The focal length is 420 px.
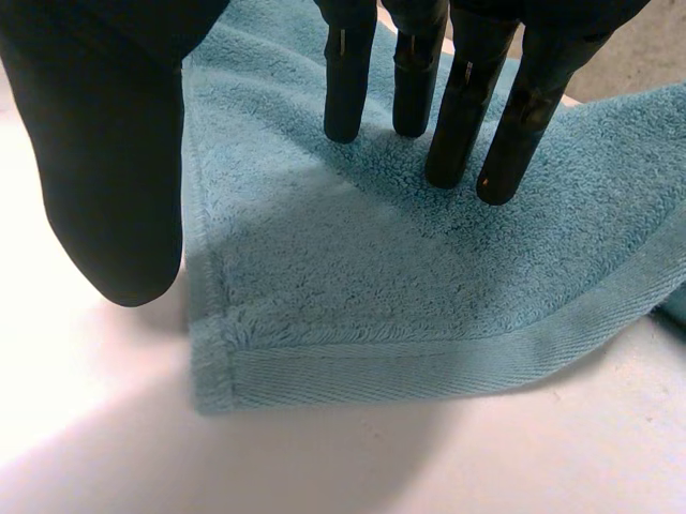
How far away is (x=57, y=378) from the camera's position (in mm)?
135

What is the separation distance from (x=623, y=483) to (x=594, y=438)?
0.01m

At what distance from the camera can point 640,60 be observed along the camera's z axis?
23.23 inches

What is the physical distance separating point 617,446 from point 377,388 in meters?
0.09

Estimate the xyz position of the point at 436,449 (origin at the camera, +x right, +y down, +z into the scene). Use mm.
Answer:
(32, 64, 138)

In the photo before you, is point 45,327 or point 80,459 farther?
point 45,327

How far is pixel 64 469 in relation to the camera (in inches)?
4.74

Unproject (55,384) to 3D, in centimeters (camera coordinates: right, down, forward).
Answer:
(-9.1, 4.2, 13.4)

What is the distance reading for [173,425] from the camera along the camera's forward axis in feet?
0.43

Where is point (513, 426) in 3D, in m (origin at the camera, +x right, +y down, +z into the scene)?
(0.061, 0.060, 0.146)

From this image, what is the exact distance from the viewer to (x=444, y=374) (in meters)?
0.15

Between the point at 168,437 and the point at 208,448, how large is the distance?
0.01 m

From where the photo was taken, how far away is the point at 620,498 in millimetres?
137

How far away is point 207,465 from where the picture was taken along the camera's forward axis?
0.13 meters

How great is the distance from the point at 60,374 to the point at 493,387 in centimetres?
14.3

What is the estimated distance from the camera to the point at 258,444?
131 mm

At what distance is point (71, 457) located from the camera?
0.401ft

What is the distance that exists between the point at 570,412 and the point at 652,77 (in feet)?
2.10

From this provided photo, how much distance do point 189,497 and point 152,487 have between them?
1.1 cm

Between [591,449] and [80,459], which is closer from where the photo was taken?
[80,459]
